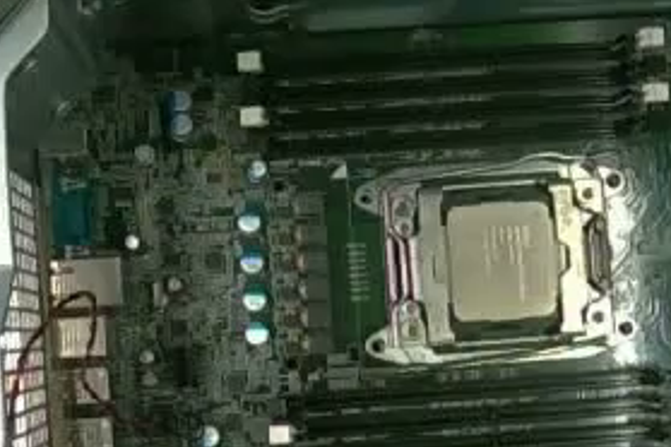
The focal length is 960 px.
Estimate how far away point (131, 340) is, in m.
0.354
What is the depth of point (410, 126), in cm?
35.9
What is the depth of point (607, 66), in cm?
35.9
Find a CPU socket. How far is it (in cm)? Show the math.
Pixel: (496, 248)
Endpoints: (389, 266), (610, 255)
Apparent size = sqrt((610 - 389)^2 + (266 - 255)^2) = 221 px
True size: about 8.3 cm
Distance = focal length * true size / apparent size = 960 * 8.3 / 221 = 36.1 cm
